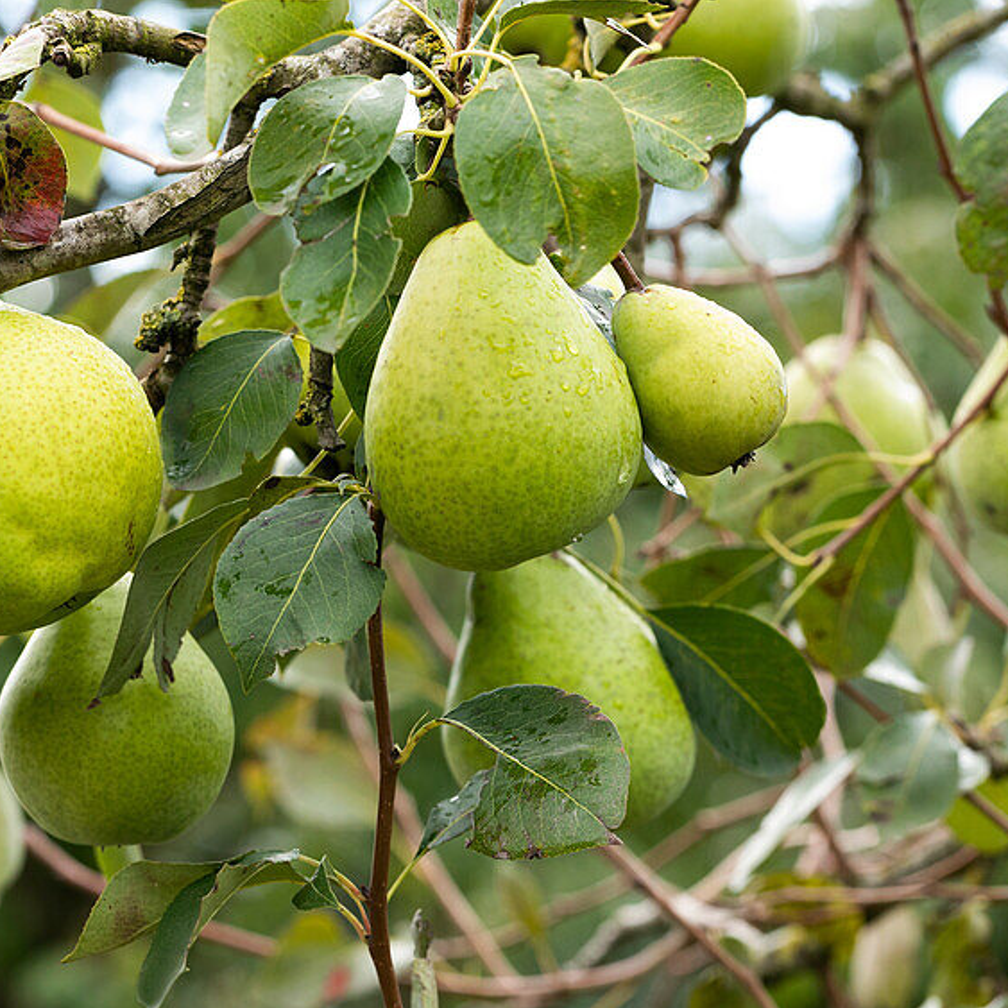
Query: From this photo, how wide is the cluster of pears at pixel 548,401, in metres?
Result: About 0.107 m.
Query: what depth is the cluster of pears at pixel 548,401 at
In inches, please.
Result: 18.7 in, roughly.
